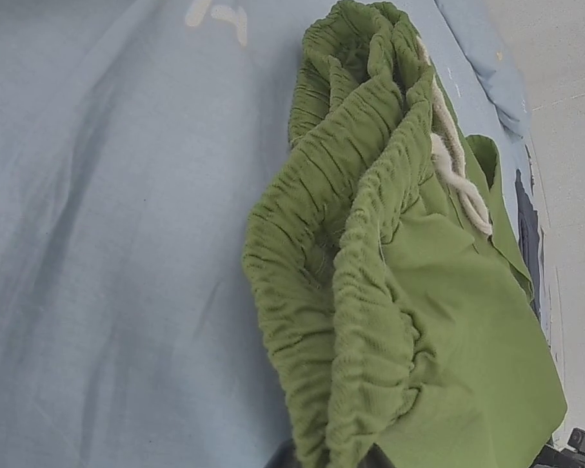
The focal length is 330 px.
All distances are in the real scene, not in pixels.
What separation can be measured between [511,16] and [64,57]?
6.401ft

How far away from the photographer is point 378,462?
67 mm

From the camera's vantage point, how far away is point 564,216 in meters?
0.87

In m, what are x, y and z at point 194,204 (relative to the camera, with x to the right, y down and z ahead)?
(-0.034, -0.010, 0.114)

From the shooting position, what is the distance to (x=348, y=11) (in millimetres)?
147

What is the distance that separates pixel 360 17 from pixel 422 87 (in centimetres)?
5.2

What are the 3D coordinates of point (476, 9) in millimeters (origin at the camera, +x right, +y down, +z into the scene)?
(378, -494, 580)

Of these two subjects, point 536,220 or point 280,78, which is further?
point 536,220

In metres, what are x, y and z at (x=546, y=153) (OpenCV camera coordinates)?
(0.907, -0.313, 0.996)

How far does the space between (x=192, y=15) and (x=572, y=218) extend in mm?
1174

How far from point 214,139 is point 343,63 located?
7.2 centimetres

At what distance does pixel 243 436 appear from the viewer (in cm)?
10.5

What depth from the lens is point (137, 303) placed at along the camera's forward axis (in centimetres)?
9.3

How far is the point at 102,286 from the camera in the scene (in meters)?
0.09

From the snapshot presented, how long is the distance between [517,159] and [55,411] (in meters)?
1.06

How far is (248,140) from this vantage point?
13.7 centimetres

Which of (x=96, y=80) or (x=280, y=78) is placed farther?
(x=280, y=78)

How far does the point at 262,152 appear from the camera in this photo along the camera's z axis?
141 millimetres

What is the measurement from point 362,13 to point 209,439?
0.19 meters

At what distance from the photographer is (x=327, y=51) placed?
149mm

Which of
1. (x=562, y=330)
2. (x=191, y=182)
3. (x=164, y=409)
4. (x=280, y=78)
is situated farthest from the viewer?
(x=562, y=330)

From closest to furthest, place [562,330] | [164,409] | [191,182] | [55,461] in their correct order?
[55,461] < [164,409] < [191,182] < [562,330]

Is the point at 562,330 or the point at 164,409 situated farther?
the point at 562,330
